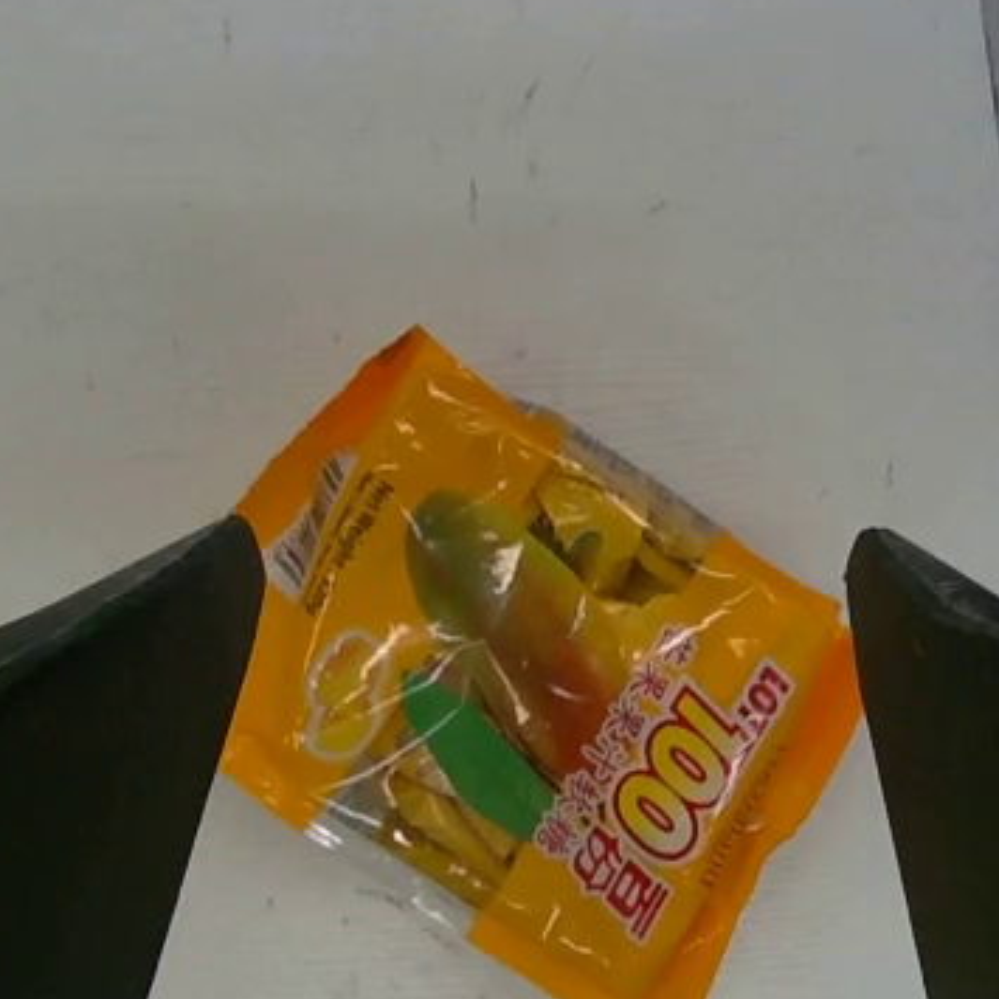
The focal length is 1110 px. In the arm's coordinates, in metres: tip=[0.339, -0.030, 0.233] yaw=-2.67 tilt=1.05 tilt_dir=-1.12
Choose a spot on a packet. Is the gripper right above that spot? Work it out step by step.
Packet: pixel (530, 682)
Where the gripper would land: (549, 579)
Error right in the image ≈ -0.004 m
Error up in the image ≈ -0.028 m
Image right, in the arm's axes = (cos(yaw), sin(yaw)) = (cos(-2.67), sin(-2.67)) = (-0.891, -0.454)
Image up, in the arm's axes = (-sin(yaw), cos(yaw)) = (0.454, -0.891)
Move = error right × image right + error up × image up = -0.004 × (-0.891, -0.454) + (-0.028) × (0.454, -0.891) = (-0.009, 0.027) m
Target = tip + move = (0.339, -0.030) + (-0.009, 0.027) = (0.330, -0.003) m
Length of the move = √((-0.009)² + 0.027²) = 0.028 m
Lined up (within 0.02 m)? 0.028 ≥ 0.02, so no
